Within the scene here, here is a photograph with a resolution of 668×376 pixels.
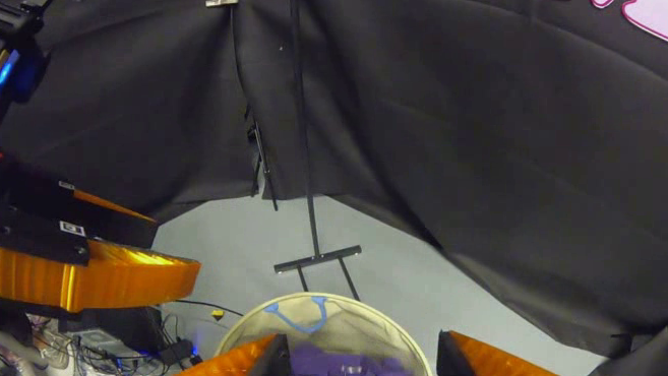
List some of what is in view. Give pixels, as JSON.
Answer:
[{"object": "hamper", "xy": [238, 335]}]

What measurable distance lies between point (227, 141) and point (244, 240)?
0.408m

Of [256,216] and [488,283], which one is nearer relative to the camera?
[488,283]

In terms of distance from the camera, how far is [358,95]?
825mm

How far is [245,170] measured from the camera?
1.226m

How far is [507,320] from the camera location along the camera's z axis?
82.5 centimetres

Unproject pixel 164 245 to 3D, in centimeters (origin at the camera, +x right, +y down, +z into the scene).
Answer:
(-69.8, 25.8, 117.7)

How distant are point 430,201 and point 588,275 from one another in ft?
1.666

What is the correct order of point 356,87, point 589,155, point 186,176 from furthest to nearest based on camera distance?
point 186,176, point 356,87, point 589,155

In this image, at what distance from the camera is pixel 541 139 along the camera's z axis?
0.553 m

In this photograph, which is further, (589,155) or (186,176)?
(186,176)

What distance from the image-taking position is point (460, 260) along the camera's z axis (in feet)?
3.056

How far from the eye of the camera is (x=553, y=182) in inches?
22.87

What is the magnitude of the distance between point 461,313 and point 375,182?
0.544 meters

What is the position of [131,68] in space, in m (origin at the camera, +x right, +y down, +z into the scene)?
(-0.605, -0.399, 0.761)

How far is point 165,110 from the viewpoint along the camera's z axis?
0.908m

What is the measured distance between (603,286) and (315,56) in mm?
1065

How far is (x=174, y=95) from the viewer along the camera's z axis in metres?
0.899
